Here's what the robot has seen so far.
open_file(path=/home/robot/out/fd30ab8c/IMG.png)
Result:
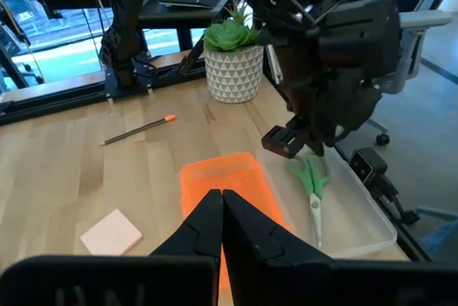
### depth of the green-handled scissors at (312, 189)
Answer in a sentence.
The camera is 0.450m from the green-handled scissors at (312, 189).

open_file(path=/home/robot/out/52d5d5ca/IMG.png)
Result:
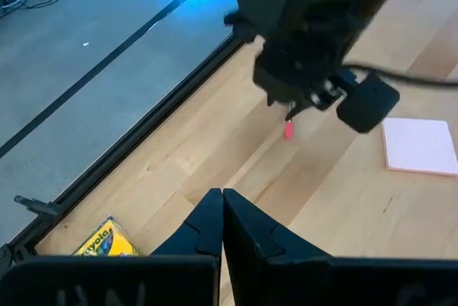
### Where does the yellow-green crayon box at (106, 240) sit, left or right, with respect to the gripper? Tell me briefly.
Easy: left.

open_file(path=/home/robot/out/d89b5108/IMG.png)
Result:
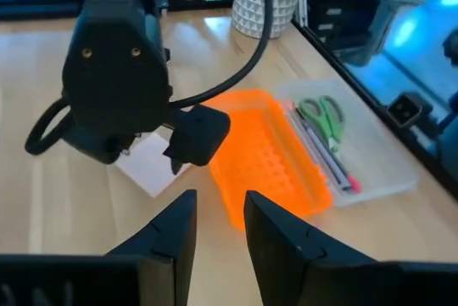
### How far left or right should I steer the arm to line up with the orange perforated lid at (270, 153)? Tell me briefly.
Approximately 0.099m to the right.

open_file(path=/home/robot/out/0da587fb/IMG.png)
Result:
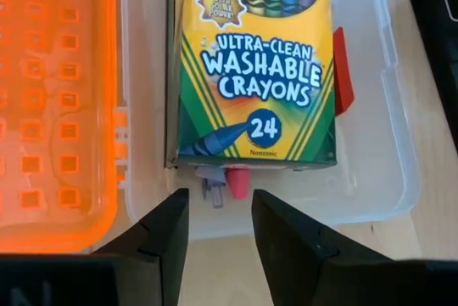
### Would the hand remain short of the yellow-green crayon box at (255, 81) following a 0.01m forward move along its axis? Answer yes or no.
yes

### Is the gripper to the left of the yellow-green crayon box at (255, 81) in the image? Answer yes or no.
yes

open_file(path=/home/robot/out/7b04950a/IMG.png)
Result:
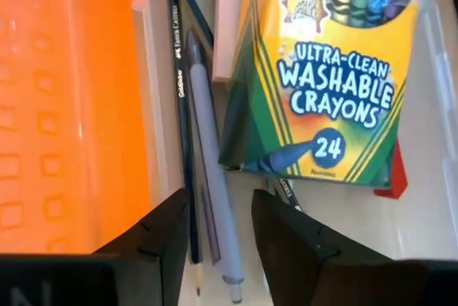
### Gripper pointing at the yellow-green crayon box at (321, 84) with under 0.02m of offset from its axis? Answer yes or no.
no

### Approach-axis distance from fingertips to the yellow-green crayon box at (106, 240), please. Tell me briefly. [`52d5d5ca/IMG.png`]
About 0.182m.

